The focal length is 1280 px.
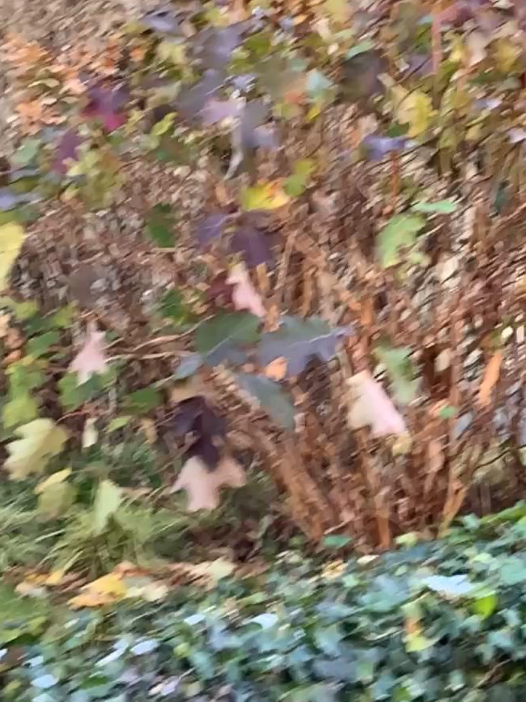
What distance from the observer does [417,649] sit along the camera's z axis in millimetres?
2126

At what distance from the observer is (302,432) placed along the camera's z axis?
3226 millimetres

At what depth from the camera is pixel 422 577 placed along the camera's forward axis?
2335mm

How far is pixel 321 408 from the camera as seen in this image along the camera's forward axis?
10.7 feet

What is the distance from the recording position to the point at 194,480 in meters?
2.84
